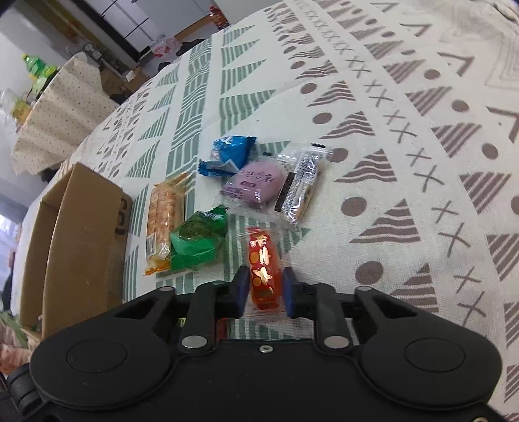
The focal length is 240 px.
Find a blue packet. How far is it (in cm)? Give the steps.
Position in the image: (229, 151)
Edges: (225, 174), (228, 136)
Span in the image = sqrt((228 - 225)^2 + (174 - 136)^2) = 38 px
Real span: about 3.3 cm
Distance = focal length * real span / span in the image = 240 * 3.3 / 38 = 20.8 cm
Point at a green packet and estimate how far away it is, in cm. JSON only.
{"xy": [197, 241], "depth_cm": 15.8}
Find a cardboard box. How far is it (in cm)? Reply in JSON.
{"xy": [74, 264], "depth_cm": 17.3}
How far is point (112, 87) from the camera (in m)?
1.486
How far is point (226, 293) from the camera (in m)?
0.095
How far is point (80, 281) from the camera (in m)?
0.173
